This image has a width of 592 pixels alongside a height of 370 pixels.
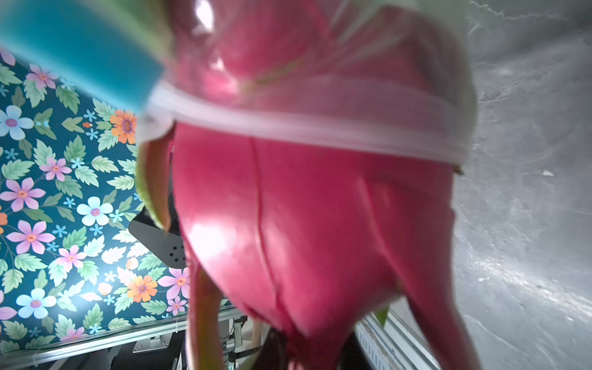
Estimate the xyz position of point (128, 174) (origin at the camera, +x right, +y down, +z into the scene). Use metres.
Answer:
(-0.566, -0.019, 0.660)

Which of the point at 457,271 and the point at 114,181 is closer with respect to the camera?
the point at 457,271

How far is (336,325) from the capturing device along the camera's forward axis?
0.064 m

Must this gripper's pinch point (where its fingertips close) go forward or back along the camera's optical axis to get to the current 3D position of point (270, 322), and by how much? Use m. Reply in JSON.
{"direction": "back", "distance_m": 0.028}

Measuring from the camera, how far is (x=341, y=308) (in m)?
0.064

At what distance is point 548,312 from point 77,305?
1040mm

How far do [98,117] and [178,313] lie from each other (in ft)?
2.115

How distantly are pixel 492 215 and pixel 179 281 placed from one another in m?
0.866

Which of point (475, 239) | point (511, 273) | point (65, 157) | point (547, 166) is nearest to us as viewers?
point (547, 166)

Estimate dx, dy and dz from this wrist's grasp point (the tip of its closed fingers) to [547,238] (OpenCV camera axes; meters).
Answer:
(0.200, -0.005, 0.076)

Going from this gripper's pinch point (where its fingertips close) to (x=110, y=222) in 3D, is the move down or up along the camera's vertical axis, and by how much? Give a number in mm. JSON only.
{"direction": "down", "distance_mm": 73}

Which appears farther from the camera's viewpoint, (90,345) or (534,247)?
(90,345)

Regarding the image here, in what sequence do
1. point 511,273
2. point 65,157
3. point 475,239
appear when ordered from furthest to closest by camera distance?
point 65,157, point 475,239, point 511,273

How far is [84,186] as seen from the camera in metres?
0.618

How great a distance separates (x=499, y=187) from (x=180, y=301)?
90.2 centimetres

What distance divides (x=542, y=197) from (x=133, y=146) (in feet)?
2.968

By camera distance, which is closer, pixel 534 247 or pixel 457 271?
pixel 534 247

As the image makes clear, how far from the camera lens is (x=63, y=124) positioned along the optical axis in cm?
58.9

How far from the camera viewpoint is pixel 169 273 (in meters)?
0.712

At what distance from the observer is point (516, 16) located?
18.4 centimetres

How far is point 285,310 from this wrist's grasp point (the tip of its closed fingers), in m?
0.034

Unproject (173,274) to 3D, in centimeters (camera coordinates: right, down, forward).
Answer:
(-45.6, 30.4, 71.6)

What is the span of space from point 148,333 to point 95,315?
16.3cm

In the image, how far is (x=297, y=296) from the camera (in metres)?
0.063

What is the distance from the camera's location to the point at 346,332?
6.6 cm

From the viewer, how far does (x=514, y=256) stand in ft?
0.630

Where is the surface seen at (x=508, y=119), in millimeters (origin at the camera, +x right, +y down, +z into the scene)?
(190, -53, 193)
